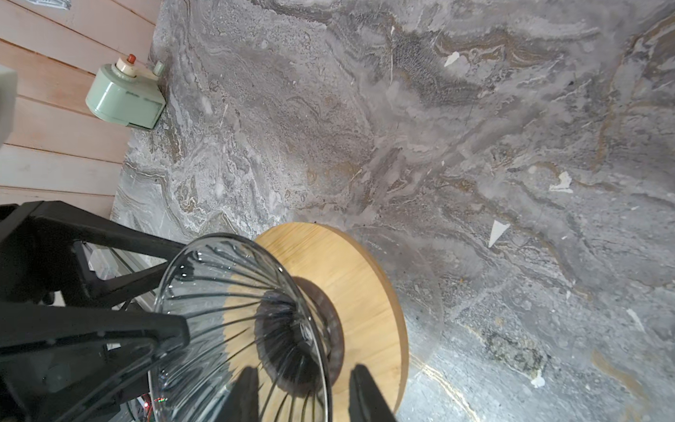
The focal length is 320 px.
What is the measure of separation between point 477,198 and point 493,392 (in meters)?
0.130

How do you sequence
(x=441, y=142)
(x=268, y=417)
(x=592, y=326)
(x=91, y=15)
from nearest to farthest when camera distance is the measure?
(x=268, y=417) → (x=592, y=326) → (x=441, y=142) → (x=91, y=15)

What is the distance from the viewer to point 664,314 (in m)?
0.207

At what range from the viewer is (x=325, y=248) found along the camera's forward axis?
0.575 feet

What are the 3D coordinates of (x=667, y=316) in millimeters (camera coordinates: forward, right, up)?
(207, 185, -55)

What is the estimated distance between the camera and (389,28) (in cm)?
29.5

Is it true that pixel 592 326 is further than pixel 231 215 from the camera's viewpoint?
No

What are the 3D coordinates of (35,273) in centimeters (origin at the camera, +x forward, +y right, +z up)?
(14.8, -15.3, -3.0)

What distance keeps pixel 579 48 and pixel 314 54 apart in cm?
22.0

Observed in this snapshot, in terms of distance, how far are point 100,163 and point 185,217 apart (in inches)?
11.20

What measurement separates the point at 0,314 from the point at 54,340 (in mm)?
18

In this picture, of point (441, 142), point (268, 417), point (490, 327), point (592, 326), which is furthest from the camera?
point (441, 142)

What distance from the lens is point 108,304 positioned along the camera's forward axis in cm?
17.3

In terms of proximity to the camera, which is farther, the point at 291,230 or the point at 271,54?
the point at 271,54

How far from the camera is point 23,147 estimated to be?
46.2cm

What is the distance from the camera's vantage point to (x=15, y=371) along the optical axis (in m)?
0.106

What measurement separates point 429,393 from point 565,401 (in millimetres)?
86

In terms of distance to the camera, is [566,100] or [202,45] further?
[202,45]

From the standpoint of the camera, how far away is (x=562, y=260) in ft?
0.753

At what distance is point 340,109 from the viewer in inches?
12.44

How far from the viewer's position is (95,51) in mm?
498

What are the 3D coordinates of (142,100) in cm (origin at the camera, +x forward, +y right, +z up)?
(43.0, -28.2, 14.9)

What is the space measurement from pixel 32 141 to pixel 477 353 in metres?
0.667
